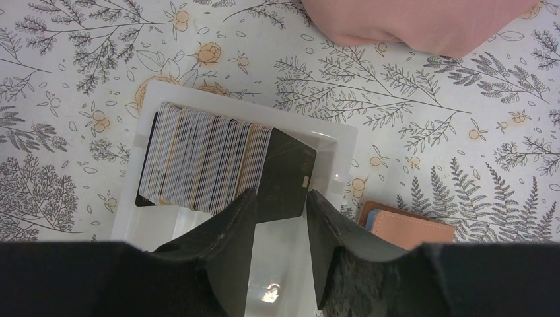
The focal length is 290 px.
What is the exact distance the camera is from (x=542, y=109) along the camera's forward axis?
0.243 m

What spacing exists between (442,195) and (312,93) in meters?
0.139

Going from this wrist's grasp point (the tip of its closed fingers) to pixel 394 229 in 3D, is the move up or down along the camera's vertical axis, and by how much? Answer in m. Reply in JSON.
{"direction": "down", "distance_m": 0.030}

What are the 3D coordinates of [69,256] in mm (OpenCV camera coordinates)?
(-25, 11, 33)

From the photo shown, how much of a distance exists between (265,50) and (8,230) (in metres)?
0.255

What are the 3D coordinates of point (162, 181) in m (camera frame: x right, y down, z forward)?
(-0.065, 0.011, 0.154)

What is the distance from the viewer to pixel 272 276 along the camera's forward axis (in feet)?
0.766

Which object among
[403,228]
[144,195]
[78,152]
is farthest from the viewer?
[78,152]

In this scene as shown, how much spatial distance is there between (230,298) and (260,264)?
0.160 m

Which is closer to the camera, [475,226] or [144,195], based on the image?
[144,195]

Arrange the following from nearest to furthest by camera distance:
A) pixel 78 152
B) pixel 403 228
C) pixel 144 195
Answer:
pixel 144 195, pixel 403 228, pixel 78 152

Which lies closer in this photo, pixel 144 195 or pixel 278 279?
pixel 144 195

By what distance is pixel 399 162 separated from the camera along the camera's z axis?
238 millimetres

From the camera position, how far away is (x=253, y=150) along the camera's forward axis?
155 millimetres

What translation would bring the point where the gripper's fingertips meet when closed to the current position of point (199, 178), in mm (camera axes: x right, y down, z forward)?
(-44, -9, 5)

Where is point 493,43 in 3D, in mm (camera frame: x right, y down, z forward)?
(181, -101, 242)

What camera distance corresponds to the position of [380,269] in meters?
0.044

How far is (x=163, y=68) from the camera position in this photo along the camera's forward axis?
23.4 centimetres

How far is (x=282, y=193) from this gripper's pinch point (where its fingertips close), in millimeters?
27

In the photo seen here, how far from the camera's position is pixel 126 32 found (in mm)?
234

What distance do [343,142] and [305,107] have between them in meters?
0.088

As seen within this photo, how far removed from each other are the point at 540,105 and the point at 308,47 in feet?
0.676

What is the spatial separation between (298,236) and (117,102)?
0.606ft

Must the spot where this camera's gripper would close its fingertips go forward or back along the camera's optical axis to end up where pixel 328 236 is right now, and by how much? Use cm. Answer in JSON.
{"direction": "back", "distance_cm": 6.3}

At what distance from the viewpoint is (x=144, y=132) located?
0.156 meters

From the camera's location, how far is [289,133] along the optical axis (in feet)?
0.529
